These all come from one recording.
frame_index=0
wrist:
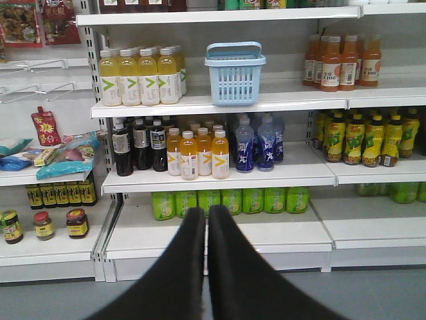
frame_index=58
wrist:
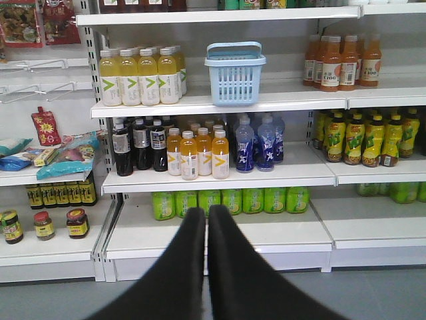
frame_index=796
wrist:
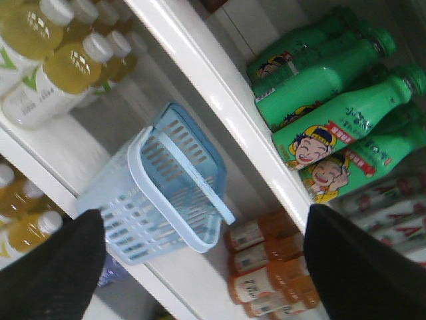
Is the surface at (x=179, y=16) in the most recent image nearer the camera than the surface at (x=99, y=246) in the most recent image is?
No.
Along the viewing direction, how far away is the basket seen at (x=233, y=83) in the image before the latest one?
1.06m, roughly.
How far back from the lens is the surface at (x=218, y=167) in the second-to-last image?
Looks like 1.22m.
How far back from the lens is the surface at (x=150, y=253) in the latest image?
Looks like 0.51m.
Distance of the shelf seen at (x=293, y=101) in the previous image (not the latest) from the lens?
Close to 1.13m.
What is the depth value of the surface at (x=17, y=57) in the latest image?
0.43m, roughly.
